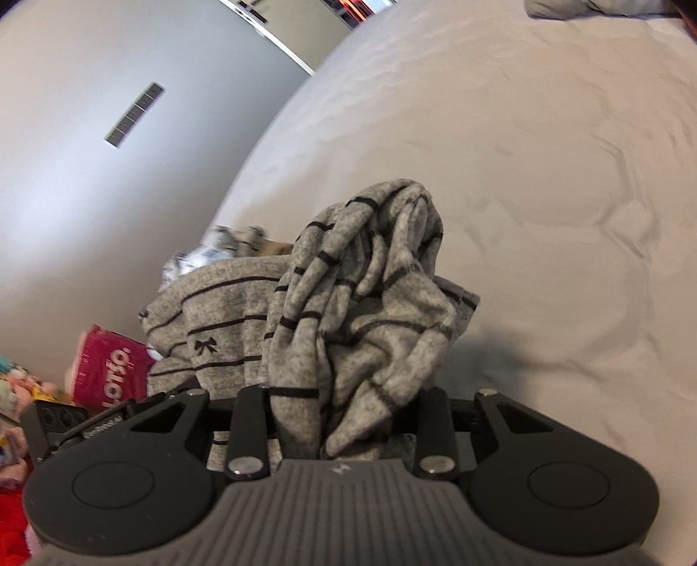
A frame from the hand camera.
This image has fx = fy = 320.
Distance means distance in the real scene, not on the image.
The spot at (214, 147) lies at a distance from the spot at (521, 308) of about 183.4 cm.
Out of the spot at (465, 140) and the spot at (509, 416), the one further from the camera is the spot at (465, 140).
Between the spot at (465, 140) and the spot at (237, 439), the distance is 40.5 cm.
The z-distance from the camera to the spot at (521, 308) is 21.2 cm.
